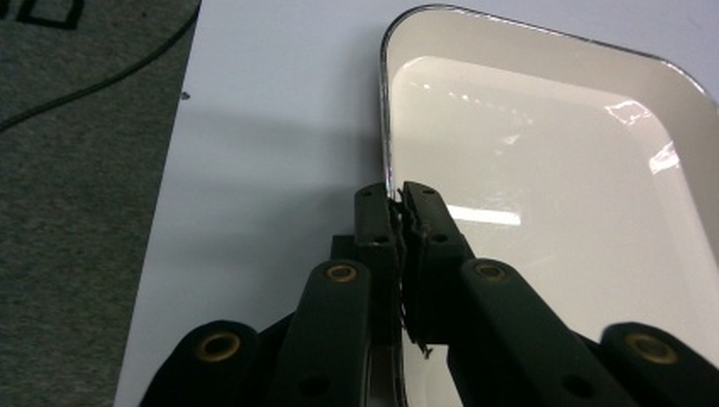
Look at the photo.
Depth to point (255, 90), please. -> Roughly 12.0 centimetres.
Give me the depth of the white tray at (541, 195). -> Roughly 13.5 centimetres.
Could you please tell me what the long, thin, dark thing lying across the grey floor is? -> It appears to be a cable or cord.
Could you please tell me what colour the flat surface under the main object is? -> White.
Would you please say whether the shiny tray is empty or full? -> It looks empty.
